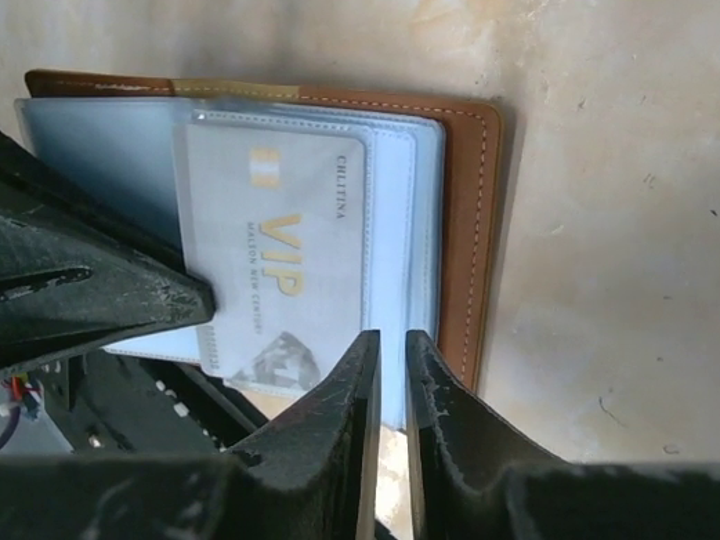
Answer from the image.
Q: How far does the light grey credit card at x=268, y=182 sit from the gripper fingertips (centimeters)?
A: 5.7
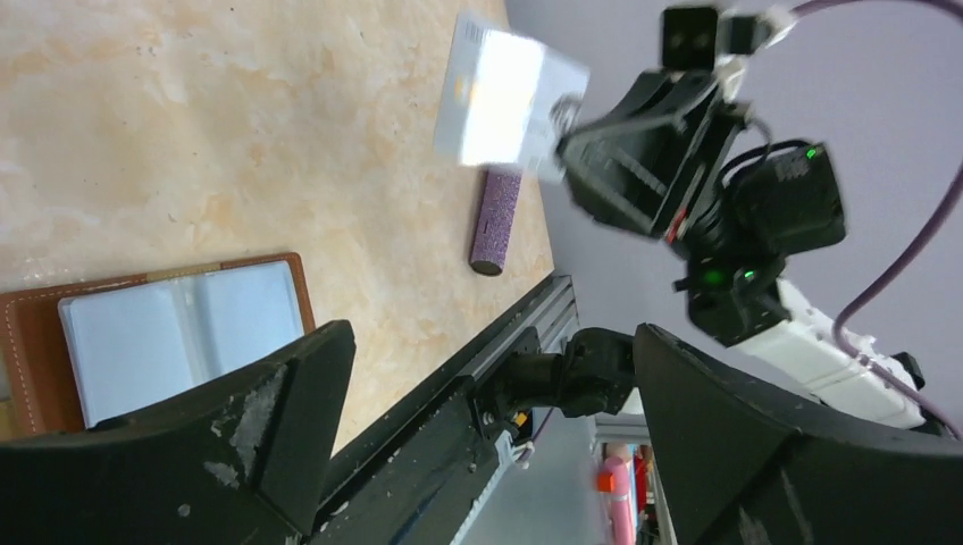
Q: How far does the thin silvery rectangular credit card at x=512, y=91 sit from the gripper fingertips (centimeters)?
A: 11.9
